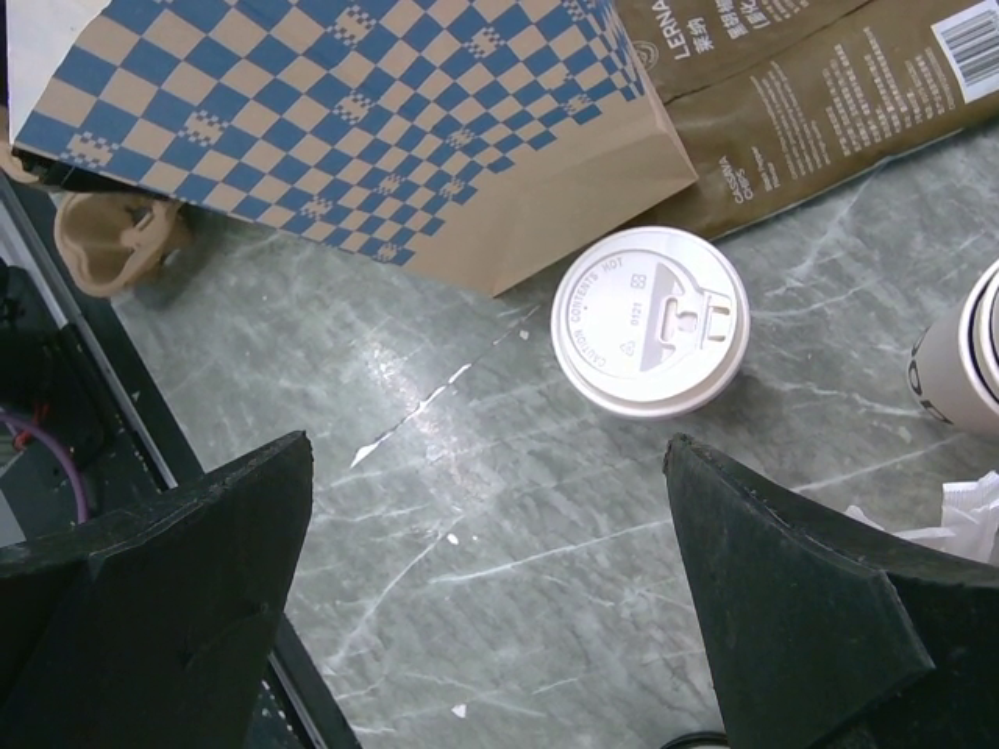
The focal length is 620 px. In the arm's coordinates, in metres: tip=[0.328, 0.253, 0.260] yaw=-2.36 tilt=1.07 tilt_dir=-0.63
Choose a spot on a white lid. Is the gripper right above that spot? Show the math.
White lid: at (650, 312)
Where the gripper would land: (612, 466)
Gap right in the picture ≈ 0.032 m
Gap up in the picture ≈ 0.065 m
Picture right, in the arm's axes = (cos(yaw), sin(yaw)) = (cos(-2.36), sin(-2.36)) = (-0.710, -0.704)
Picture up, in the arm's axes = (-sin(yaw), cos(yaw)) = (0.704, -0.710)
Move = gap right × picture right + gap up × picture up = 0.032 × (-0.710, -0.704) + 0.065 × (0.704, -0.710) = (0.023, -0.069) m
Goal = tip + move = (0.328, 0.253) + (0.023, -0.069) = (0.351, 0.184) m
Length of the move = √(0.023² + (-0.069)²) = 0.073 m
Lined up (within 0.02 m)? 0.073 ≥ 0.02, so no
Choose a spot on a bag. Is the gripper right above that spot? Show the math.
Bag: at (456, 141)
Where the gripper would land: (612, 466)
Gap right in the picture ≈ -0.040 m
Gap up in the picture ≈ 0.130 m
Picture right, in the arm's axes = (cos(yaw), sin(yaw)) = (cos(-2.36), sin(-2.36)) = (-0.710, -0.704)
Picture up, in the arm's axes = (-sin(yaw), cos(yaw)) = (0.704, -0.710)
Move = gap right × picture right + gap up × picture up = -0.040 × (-0.710, -0.704) + 0.130 × (0.704, -0.710) = (0.120, -0.064) m
Goal = tip + move = (0.328, 0.253) + (0.120, -0.064) = (0.448, 0.189) m
Length of the move = √(0.120² + (-0.064)²) = 0.136 m
Lined up (within 0.02 m)? 0.136 ≥ 0.02, so no
